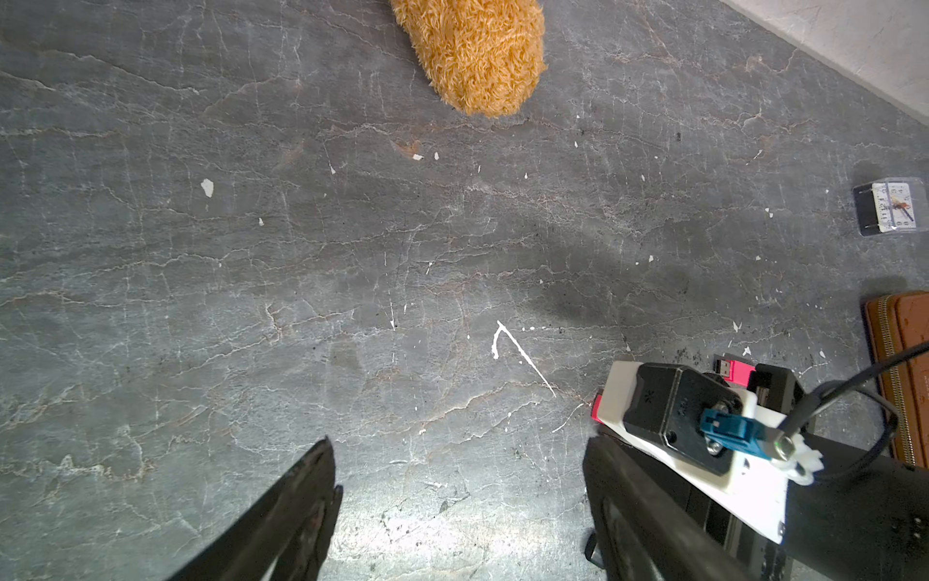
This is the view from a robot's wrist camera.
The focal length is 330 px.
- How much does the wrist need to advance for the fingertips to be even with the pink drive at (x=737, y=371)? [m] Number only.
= 0.160
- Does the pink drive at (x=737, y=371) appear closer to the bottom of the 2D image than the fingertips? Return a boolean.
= False
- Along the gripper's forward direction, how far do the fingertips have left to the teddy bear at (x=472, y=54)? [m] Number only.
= 0.148
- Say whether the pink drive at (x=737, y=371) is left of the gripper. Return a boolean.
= False
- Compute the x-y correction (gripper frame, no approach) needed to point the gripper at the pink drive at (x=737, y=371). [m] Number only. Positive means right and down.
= 0.243, 0.111
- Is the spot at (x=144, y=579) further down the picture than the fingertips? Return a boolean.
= True
